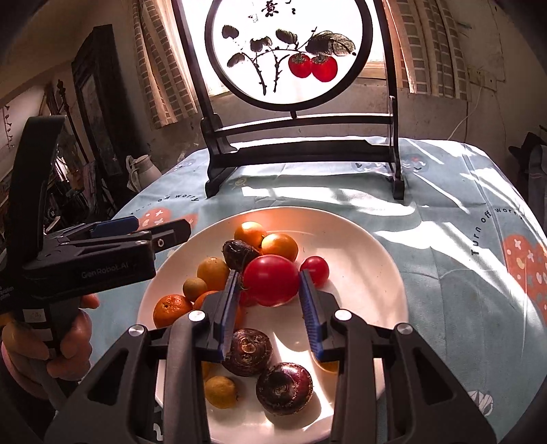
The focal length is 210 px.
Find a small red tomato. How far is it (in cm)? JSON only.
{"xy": [318, 267], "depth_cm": 18.8}
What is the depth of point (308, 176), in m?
0.369
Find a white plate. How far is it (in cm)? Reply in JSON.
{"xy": [365, 281], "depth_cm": 18.3}
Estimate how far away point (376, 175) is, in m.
0.330
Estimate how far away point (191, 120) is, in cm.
108.9
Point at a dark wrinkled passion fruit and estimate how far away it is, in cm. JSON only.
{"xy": [248, 358], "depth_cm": 13.5}
